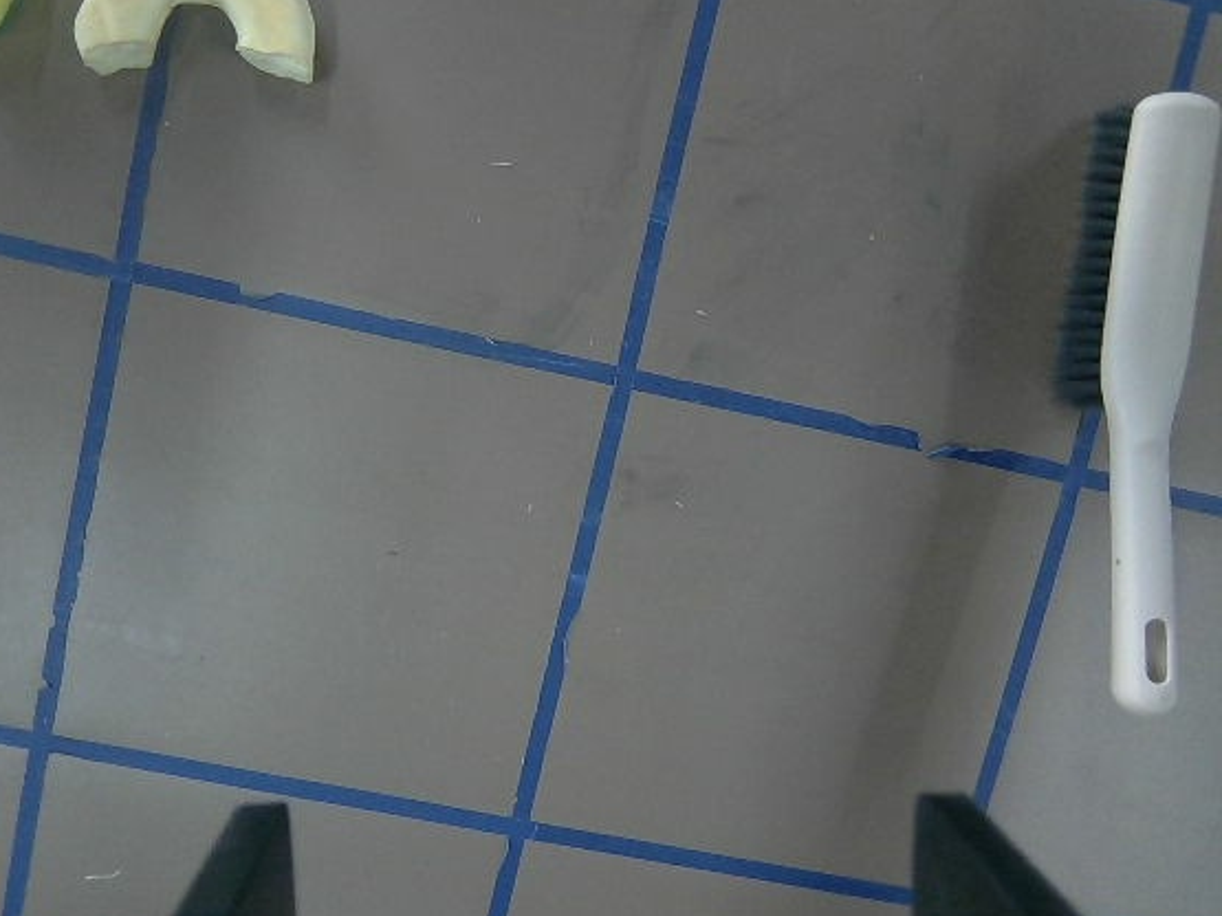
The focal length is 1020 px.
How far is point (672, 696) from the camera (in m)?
0.523
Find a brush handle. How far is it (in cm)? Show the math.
Location: (1170, 164)
Endpoints: (1124, 706), (1171, 93)
Size in pixels = sqrt((1171 - 1124)^2 + (706 - 93)^2) = 615 px
Physical size ≈ 26.7 cm
Depth = focal length * physical size / size in pixels = 1020 * 26.7 / 615 = 44.3 cm
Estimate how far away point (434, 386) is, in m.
0.497
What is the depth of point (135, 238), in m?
0.481
